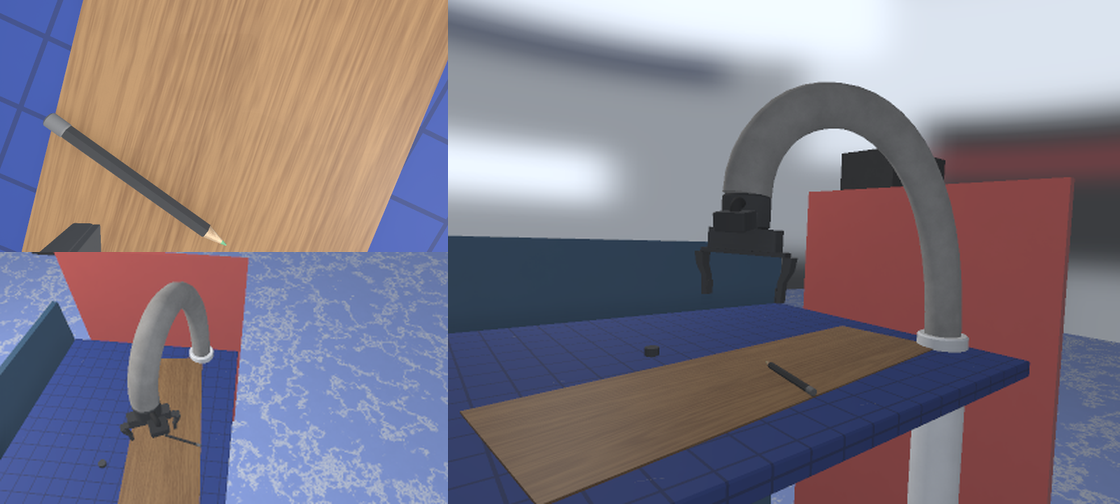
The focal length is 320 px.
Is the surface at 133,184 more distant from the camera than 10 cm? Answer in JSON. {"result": true}
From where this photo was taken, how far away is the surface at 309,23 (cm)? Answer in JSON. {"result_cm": 18.5}
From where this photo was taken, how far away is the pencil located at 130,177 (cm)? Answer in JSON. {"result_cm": 18.8}
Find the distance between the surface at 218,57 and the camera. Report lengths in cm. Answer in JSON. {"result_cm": 18.7}
